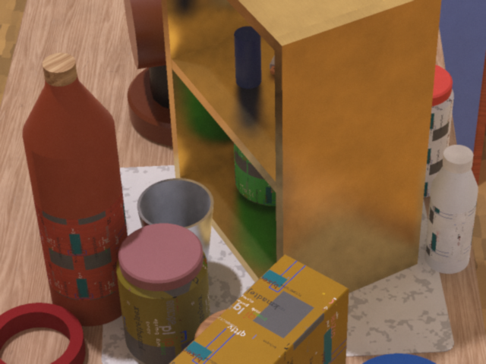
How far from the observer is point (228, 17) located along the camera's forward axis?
1.426 metres

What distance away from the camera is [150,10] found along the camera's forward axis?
4.896ft

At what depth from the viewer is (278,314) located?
1.032 m

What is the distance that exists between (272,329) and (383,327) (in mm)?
377

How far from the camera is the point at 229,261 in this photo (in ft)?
4.763

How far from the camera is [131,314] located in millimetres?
1299

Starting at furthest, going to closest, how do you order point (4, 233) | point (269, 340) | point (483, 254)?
1. point (483, 254)
2. point (4, 233)
3. point (269, 340)

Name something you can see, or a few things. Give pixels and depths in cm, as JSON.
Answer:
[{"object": "jar", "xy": [162, 290], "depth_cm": 126.5}]

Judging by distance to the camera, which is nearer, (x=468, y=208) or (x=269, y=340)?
(x=269, y=340)

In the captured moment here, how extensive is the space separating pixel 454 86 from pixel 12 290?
4.906 ft

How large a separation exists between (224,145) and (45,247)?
0.292 metres

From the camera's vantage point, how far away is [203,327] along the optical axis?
4.095ft

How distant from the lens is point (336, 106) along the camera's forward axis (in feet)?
4.026

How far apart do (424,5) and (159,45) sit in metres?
0.398

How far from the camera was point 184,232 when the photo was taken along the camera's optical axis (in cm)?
130.5

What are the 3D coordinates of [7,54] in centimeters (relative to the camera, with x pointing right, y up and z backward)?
(-58.7, 32.0, -331.7)

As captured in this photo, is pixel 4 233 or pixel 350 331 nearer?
pixel 350 331

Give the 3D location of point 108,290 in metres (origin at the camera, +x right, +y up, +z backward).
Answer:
(-0.137, -0.111, -1.359)
